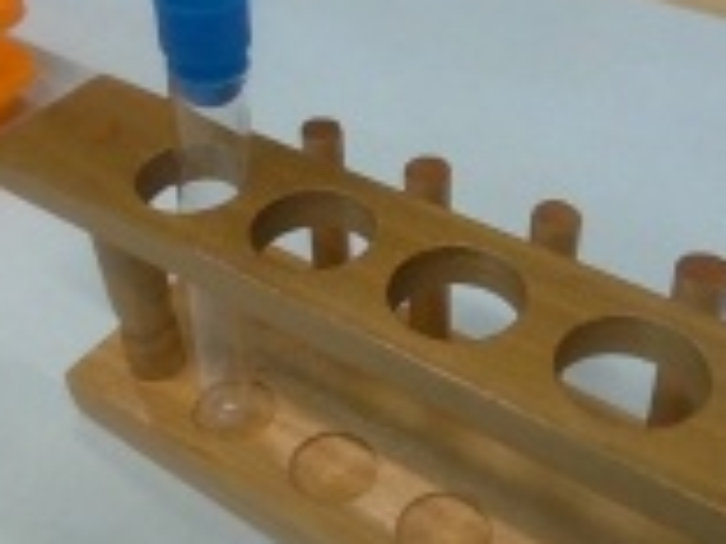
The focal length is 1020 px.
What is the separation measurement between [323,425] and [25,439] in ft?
0.265

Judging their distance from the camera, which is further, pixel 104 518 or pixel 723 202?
pixel 723 202

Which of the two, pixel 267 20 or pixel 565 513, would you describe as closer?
pixel 565 513

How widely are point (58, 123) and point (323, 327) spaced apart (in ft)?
0.275

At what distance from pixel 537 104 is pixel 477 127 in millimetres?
25

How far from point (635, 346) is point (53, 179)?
0.114 metres

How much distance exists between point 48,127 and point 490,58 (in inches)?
8.20

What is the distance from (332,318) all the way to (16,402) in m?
0.139

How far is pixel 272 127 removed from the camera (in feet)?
1.160

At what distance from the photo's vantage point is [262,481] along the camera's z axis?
0.742ft

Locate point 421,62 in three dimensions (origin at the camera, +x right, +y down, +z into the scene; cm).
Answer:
(2.2, -7.9, 37.9)

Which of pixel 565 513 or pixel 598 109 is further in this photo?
pixel 598 109

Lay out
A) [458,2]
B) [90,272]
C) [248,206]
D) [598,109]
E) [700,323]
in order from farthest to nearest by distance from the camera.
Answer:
1. [458,2]
2. [598,109]
3. [90,272]
4. [248,206]
5. [700,323]

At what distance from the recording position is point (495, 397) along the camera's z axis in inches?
5.88

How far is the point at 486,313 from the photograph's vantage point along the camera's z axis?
28.0cm

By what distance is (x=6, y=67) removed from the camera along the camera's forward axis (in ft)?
1.172

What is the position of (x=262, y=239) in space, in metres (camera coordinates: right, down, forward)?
(-0.019, -0.006, 0.188)

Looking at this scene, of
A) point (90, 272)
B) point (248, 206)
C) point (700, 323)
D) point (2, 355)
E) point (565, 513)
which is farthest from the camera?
point (90, 272)

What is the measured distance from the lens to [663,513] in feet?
0.460

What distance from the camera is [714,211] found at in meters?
0.306

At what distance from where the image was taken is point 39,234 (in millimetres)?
319

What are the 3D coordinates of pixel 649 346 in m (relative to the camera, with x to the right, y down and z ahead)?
(0.045, 0.012, 0.161)

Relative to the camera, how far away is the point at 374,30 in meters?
0.399
